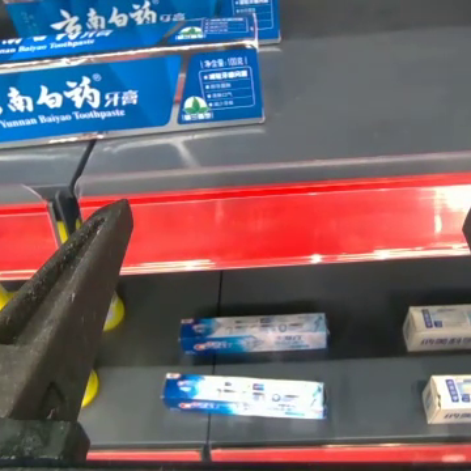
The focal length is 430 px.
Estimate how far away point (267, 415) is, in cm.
54.2
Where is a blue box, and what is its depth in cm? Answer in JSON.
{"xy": [285, 332], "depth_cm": 60.0}
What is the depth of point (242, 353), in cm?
61.2
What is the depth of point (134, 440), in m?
0.541
